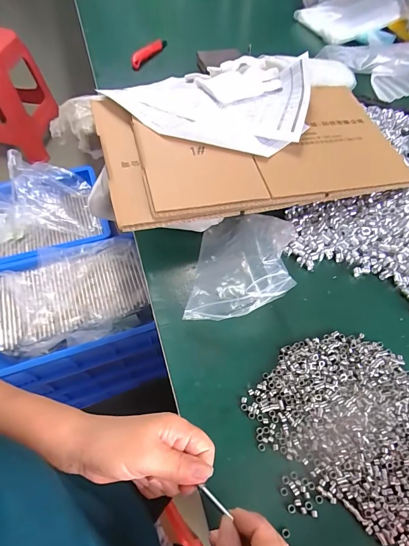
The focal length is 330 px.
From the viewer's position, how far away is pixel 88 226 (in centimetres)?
97.1

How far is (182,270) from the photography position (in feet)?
1.580

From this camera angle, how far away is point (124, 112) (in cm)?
57.7

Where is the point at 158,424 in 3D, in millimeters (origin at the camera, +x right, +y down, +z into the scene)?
(-40, 135, 282)

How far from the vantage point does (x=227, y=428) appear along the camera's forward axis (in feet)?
1.124

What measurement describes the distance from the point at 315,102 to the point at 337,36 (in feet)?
1.306

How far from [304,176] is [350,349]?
0.857 feet

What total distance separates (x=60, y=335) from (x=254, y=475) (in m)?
0.624

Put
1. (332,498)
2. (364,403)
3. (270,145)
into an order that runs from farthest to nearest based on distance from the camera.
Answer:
(270,145) → (364,403) → (332,498)

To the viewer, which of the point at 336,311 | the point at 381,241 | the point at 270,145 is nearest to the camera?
the point at 336,311

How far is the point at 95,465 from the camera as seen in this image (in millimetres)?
266

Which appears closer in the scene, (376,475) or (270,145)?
(376,475)

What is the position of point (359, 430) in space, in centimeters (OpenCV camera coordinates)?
(16.9, 17.3, 32.9)

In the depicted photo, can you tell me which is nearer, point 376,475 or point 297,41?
point 376,475

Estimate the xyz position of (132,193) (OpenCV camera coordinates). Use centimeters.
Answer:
(-9.9, -10.8, 48.0)

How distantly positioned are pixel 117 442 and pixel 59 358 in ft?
1.838

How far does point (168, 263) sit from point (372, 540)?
15.96 inches

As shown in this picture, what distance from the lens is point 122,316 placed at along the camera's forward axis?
32.66 inches

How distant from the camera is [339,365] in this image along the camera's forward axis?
1.235 ft

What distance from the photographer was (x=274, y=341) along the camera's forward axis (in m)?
0.403

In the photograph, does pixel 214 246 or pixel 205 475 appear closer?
pixel 205 475

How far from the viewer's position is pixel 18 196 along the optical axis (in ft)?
3.120

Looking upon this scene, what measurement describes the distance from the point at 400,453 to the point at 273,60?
2.220 ft
